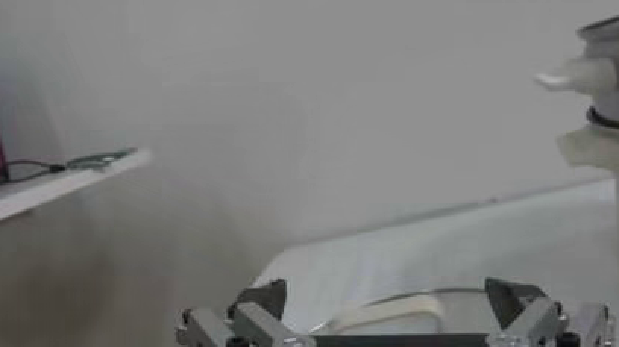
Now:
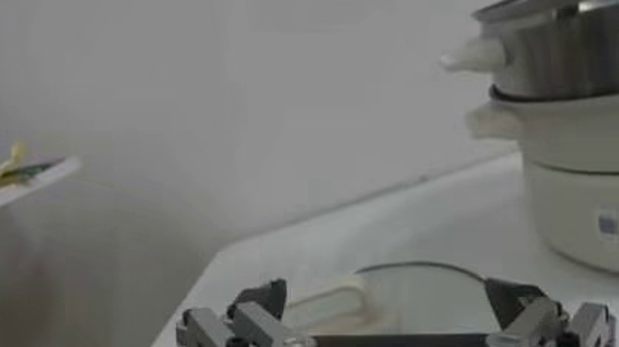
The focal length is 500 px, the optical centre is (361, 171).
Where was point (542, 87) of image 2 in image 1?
out of view
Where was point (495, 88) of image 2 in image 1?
[593, 111]
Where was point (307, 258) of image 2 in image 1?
[367, 272]
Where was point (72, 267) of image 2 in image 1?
[132, 256]
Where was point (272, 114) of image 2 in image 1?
[342, 121]
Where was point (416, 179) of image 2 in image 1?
[484, 201]
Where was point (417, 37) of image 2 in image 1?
[500, 53]
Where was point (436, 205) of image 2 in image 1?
[507, 230]
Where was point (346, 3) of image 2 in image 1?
[428, 14]
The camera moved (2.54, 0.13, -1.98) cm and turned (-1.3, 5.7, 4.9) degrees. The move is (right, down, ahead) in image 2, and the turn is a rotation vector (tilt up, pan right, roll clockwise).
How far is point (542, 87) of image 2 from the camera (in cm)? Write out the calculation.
Same point in image 1: out of view, so can't triangulate
Depth ≈ 35.9 cm
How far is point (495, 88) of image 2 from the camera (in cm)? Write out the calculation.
Same point in image 1: (593, 111)
Lens distortion: small
With the camera's turn undone = (593, 111) rotated by (1.3, -5.7, -4.9) degrees = (530, 85)
Disparity in x = 530 - 495 = 35 px
Pixels from centre = 530 - 361 = 169 px
Depth = (focal length * move right - pixels from centre * move ahead) / disparity = (500 * 2.54 - 169 * (-1.98)) / 35 = (1270 - (-334.62)) / 35 = 1604.62 / 35 = 45.8 cm
